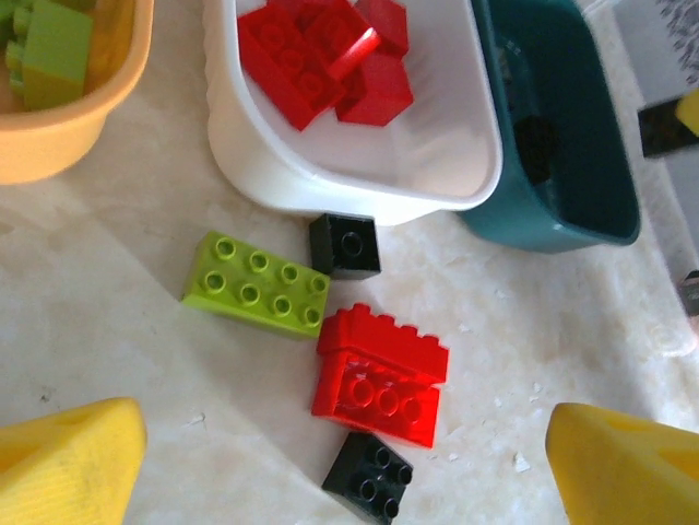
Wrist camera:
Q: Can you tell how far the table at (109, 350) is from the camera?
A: 17.2 centimeters.
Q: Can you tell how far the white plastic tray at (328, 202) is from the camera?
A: 20.6 centimeters.
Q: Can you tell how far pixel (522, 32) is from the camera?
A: 40.1 centimeters.
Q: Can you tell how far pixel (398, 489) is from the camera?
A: 20.6 centimeters.
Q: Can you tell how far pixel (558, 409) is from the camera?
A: 9.1 centimeters.
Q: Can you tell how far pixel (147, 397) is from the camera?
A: 17.6 centimeters.
